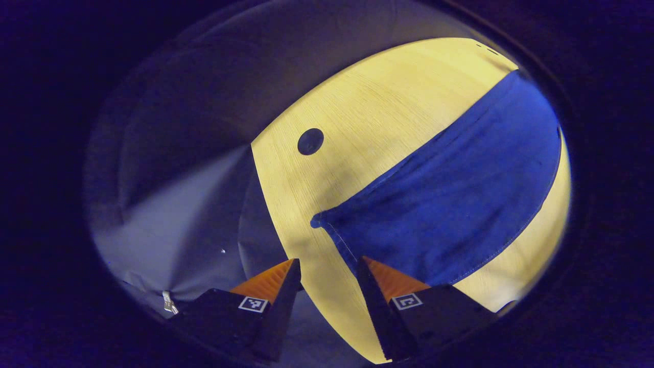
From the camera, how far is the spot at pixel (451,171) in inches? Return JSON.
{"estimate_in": 6.1}
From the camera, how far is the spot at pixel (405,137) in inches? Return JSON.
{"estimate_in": 7.6}
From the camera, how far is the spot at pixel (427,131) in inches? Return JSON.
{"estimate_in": 7.1}
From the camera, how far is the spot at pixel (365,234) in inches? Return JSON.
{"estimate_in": 7.6}
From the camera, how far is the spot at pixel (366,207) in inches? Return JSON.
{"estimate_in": 7.9}
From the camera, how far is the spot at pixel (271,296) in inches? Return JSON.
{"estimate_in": 3.0}
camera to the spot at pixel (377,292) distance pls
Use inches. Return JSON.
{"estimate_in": 3.2}
